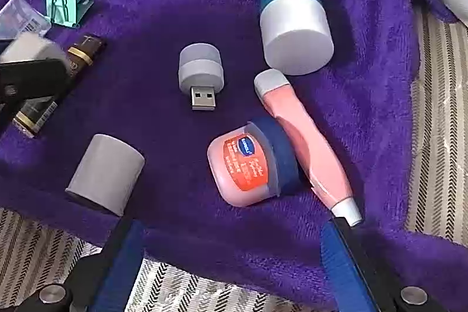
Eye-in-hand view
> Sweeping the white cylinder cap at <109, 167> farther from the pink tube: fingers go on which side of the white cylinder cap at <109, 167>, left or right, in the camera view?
right
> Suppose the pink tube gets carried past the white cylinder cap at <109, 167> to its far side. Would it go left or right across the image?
left
